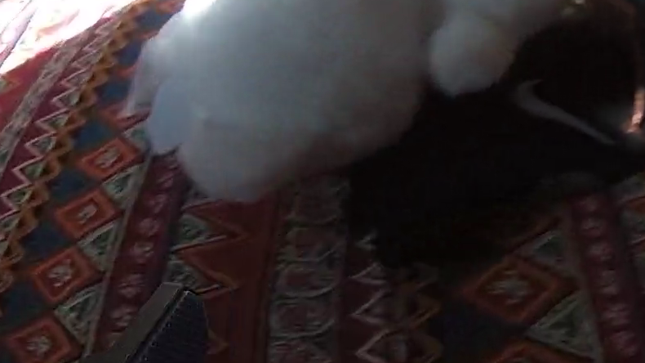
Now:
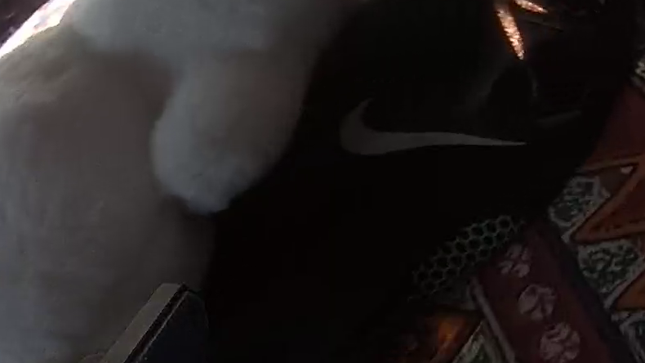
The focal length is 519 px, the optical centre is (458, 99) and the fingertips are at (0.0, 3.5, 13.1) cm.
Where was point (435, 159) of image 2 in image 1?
[565, 129]
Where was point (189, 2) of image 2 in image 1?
out of view
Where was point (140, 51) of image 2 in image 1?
out of view
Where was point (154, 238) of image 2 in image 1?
[406, 92]
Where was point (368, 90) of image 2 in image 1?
[542, 74]
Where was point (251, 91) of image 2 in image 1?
[497, 43]
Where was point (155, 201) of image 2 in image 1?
[418, 74]
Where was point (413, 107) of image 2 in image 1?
[563, 96]
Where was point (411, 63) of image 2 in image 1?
[571, 72]
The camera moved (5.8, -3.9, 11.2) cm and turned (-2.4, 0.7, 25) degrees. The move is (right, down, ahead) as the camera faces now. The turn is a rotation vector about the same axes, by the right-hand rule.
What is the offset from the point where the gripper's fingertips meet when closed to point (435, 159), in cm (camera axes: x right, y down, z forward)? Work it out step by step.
Match in image 1: (565, 129)
Lens distortion: small
Without the rotation = (565, 129) rotated by (2.4, -0.7, -25) degrees = (557, 61)
Shift in x = 557 − 435 = 122 px
Pixels from centre = 557 − 458 = 99 px
Depth = (focal length × move right − pixels from centre × move ahead) ÷ shift = (519 × 5.8 − 99 × 11.2) ÷ 122 = (3010.2 − 1108.8) ÷ 122 = 1901.4 ÷ 122 = 15.6 cm
Right of the camera = (x − centre x) × depth ÷ focal length = (435 − 458) × 15.6 ÷ 519 = -0.7 cm
Down from the camera = (y − centre y) × depth ÷ focal length = (159 − 99) × 15.6 ÷ 519 = 1.8 cm
From the fingertips = (right, down, depth) − fingertips = (-0.7, 1.8, 15.6) − (0.0, 3.5, 13.1) = (-0.7, -1.7, 2.5) cm
Between the fingers? no
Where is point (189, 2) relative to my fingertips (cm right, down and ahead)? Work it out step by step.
Match in image 1: out of view, so can't triangulate
Depth by eye ≈ 13.5 cm
Right of the camera ≈ -7.9 cm
Down from the camera ≈ -2.9 cm
From the fingertips = (right, down, depth) − fingertips = (-7.9, -2.9, 13.5) − (0.0, 3.5, 13.1) = (-7.9, -6.4, 0.4) cm
Between the fingers? no
